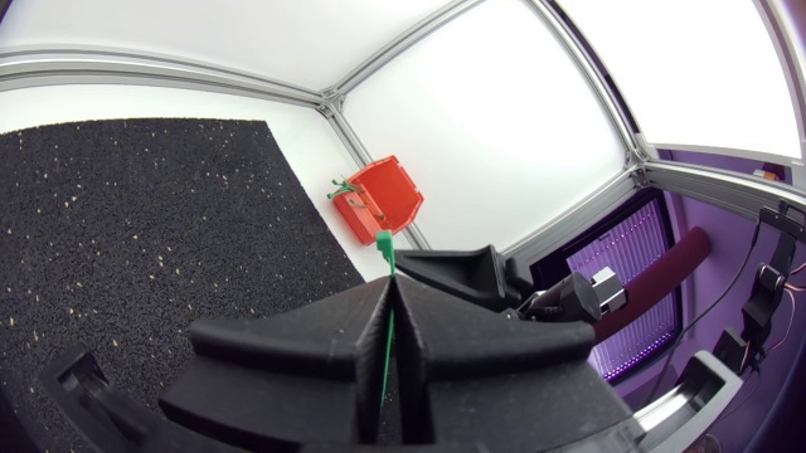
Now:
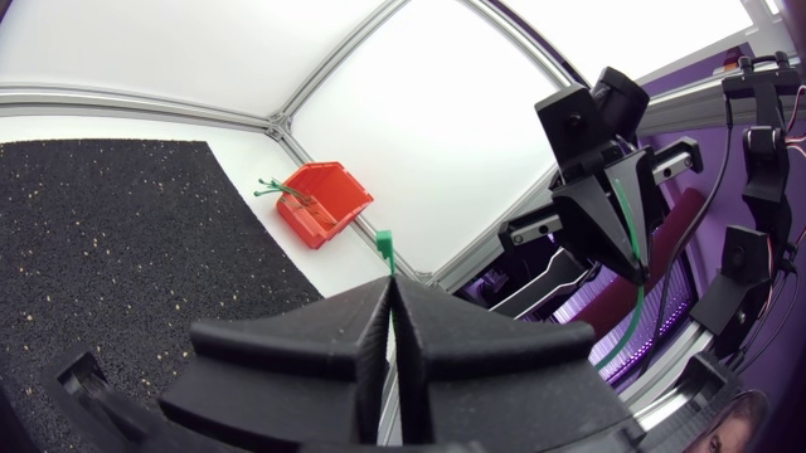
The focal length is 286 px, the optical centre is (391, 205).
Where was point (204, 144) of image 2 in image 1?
[264, 124]
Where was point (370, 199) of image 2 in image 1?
[421, 198]
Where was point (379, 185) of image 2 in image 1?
[427, 181]
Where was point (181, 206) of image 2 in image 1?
[249, 205]
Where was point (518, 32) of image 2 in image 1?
[586, 58]
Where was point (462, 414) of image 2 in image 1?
on the gripper
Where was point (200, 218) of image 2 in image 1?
[269, 218]
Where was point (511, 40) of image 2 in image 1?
[578, 64]
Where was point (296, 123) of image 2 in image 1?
[349, 102]
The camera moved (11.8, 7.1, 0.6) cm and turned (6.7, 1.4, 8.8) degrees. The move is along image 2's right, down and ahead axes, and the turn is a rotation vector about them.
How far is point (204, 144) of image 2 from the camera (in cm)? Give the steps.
In image 1: (264, 124)
Lens distortion: too large to triangulate
Depth by eye ≈ 50.1 cm
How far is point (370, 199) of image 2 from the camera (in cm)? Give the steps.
In image 1: (421, 198)
Lens distortion: small
With the camera's turn undone = (421, 198) rotated by (-6.7, -1.4, -8.8) degrees = (415, 227)
Shift in x = 415 - 370 = 45 px
Pixels from centre = 415 - 391 = 24 px
Depth = (focal length · move right - pixels from centre · move ahead) / shift = (286 · 11.8 - 24 · 0.6) / 45 = (3374.8 - 14.4) / 45 = 3360.4 / 45 = 74.7 cm
